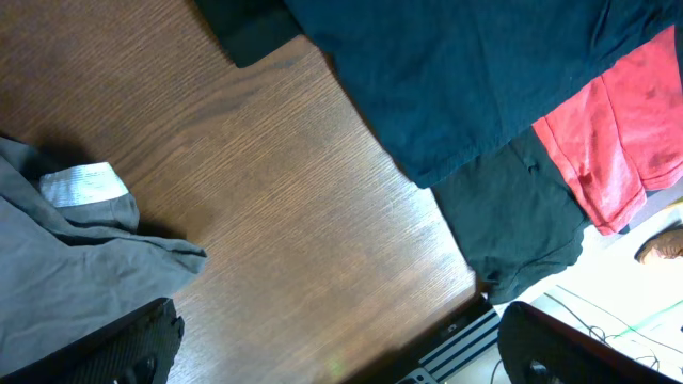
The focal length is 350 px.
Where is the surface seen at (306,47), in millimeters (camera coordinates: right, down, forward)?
(-23, -104, 251)

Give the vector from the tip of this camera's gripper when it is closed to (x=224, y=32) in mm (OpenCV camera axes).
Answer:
(-72, -136, 125)

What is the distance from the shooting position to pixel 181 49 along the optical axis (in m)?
0.234

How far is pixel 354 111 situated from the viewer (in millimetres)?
277

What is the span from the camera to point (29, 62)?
21.7cm

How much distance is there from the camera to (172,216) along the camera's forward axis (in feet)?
0.902

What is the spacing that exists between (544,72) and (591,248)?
24.0 centimetres

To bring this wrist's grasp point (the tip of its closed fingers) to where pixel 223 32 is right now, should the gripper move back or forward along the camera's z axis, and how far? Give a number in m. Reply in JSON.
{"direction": "forward", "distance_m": 0.125}

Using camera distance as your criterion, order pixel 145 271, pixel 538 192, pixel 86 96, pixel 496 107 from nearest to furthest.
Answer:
1. pixel 86 96
2. pixel 145 271
3. pixel 496 107
4. pixel 538 192

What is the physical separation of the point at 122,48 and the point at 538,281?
43.4 centimetres

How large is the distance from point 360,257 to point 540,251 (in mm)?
192

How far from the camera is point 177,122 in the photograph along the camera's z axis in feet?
0.820

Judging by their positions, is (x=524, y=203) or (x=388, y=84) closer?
(x=388, y=84)

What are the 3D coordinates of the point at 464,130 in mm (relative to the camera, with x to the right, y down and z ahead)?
(105, -50, 286)

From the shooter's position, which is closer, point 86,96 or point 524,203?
point 86,96

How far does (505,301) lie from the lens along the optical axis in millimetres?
383

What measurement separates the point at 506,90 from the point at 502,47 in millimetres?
33

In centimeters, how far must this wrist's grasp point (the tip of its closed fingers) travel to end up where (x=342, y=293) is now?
25.8

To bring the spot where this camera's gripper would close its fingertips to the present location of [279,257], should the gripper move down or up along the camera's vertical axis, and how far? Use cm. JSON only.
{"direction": "down", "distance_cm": 2.5}

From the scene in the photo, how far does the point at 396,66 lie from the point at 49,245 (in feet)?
0.869

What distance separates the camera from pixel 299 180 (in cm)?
28.8

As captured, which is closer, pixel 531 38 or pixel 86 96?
pixel 86 96

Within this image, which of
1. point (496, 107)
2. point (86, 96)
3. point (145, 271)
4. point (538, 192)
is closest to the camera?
point (86, 96)

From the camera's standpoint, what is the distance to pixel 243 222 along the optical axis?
0.955ft

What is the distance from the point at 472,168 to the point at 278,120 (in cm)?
17.6

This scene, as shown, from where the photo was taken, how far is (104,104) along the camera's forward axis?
0.772ft

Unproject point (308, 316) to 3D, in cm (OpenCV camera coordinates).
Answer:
(-2.9, 12.5, 34.5)
